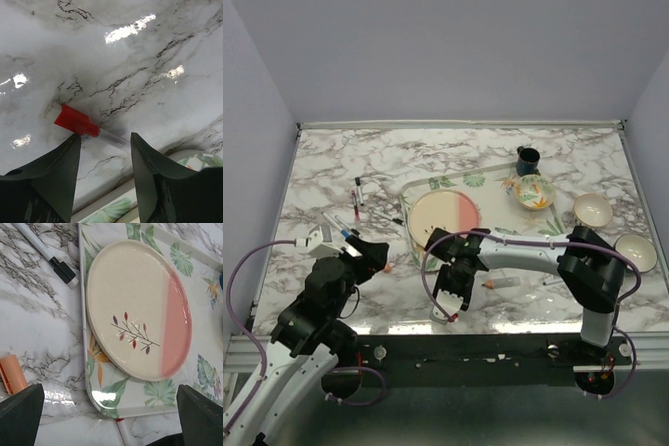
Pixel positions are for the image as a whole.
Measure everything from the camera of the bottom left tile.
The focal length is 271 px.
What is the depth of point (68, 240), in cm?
34.5
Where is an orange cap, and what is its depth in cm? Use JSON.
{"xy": [10, 374], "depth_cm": 25.1}
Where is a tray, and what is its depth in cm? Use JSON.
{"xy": [86, 314], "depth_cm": 32.8}
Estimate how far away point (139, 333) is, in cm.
38.3
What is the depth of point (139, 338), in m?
0.382
